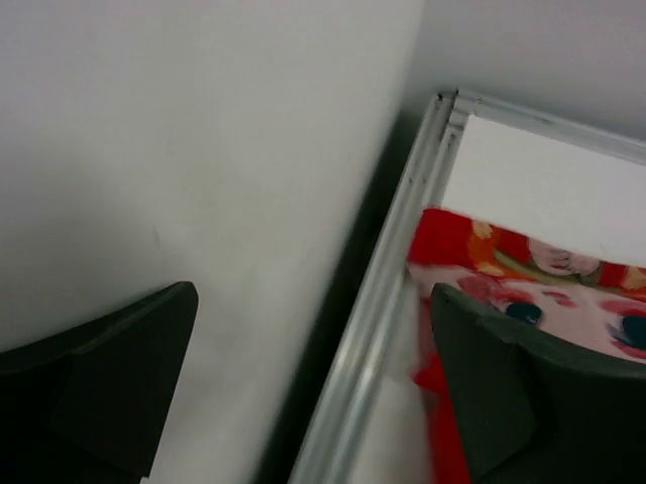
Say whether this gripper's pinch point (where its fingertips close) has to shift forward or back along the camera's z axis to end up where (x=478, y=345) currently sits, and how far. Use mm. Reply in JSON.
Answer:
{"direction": "back", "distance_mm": 47}

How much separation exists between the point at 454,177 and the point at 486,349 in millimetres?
539

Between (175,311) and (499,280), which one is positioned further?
(499,280)

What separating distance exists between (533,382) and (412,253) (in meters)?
0.494

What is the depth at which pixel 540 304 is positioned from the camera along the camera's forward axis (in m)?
0.493

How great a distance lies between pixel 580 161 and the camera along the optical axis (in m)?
0.590

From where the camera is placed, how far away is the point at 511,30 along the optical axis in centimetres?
52.1

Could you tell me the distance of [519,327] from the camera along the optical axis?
9.7 centimetres

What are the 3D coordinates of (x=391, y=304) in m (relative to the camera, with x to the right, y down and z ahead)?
(0.090, 0.078, 0.544)

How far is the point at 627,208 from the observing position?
0.561m

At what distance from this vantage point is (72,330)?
0.319ft

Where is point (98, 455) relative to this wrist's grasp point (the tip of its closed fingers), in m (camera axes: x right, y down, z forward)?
(-0.046, 0.031, -0.061)

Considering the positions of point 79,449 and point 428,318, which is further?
point 428,318

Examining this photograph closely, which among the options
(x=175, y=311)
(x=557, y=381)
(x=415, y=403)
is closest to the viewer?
(x=557, y=381)

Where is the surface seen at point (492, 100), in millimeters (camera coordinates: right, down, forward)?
(268, -237, 631)

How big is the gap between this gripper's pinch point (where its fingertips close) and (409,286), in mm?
422

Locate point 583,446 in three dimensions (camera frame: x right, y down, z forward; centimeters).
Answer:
(4.2, 3.2, 6.4)

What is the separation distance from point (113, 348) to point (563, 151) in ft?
2.212

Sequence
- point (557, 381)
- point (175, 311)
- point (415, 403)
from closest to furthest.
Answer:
point (557, 381), point (175, 311), point (415, 403)

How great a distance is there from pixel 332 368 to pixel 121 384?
1.472 feet

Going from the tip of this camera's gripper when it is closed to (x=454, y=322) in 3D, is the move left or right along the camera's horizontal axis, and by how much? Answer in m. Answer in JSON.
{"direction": "right", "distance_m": 0.046}

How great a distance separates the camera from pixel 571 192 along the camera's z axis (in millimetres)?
575

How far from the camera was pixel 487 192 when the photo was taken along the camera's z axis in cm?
58.4

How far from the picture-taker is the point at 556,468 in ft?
0.239

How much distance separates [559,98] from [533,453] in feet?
2.125

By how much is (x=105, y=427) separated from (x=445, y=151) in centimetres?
61.6
